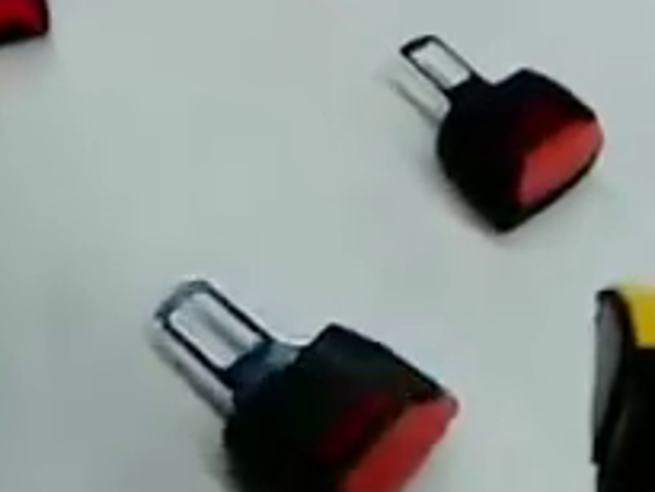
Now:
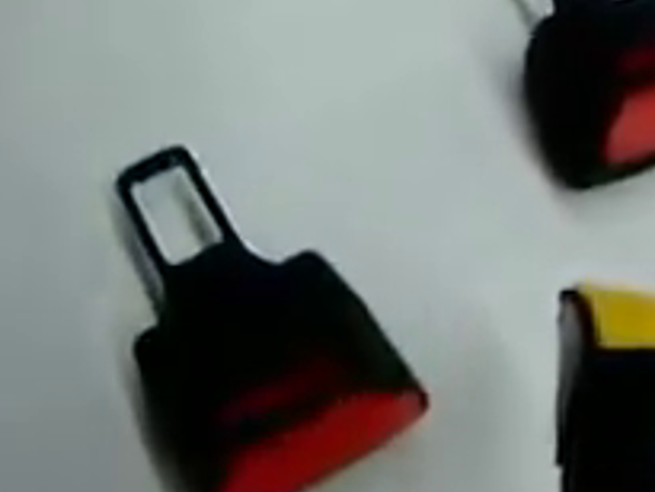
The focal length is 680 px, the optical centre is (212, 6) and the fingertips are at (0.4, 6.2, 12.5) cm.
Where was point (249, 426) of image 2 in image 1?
[344, 453]
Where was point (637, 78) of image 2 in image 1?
[530, 139]
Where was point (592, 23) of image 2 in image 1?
[484, 108]
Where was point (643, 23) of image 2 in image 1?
[523, 98]
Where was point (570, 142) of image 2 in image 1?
[491, 199]
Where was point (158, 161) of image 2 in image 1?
[182, 293]
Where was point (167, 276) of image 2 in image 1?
[224, 377]
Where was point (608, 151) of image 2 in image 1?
[521, 198]
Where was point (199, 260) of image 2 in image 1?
[244, 359]
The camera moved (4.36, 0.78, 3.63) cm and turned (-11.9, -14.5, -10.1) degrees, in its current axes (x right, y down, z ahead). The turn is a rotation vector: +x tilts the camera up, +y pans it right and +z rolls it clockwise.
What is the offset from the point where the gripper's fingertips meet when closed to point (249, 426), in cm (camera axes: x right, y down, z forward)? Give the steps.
In image 1: (344, 453)
Lens distortion: large, but it mostly cancels out here
Corrected for the turn = (344, 453) rotated by (11.9, 14.5, 10.1) degrees = (441, 324)
Disparity in x = 441 - 249 = 192 px
Pixels from centre = 441 - 212 = 229 px
Depth = (focal length * move right - pixels from centre * move ahead) / disparity = (680 * 4.36 - 229 * 3.63) / 192 = (2964.8 - 831.27) / 192 = 2133.53 / 192 = 11.1 cm
Right of the camera: about 0.7 cm
Down from the camera: about 8.0 cm
From the fingertips = (right, down, depth) - fingertips = (0.7, 8.0, 11.1) - (0.4, 6.2, 12.5) = (0.3, 1.8, -1.4) cm
Between the fingers? maybe
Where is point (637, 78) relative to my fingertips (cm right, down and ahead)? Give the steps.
In image 1: (530, 139)
Lens distortion: too large to triangulate
Depth by eye: about 14.4 cm
Right of the camera: about 10.5 cm
Down from the camera: about 1.8 cm
From the fingertips = (right, down, depth) - fingertips = (10.5, 1.8, 14.4) - (0.4, 6.2, 12.5) = (10.1, -4.4, 1.9) cm
Between the fingers? no
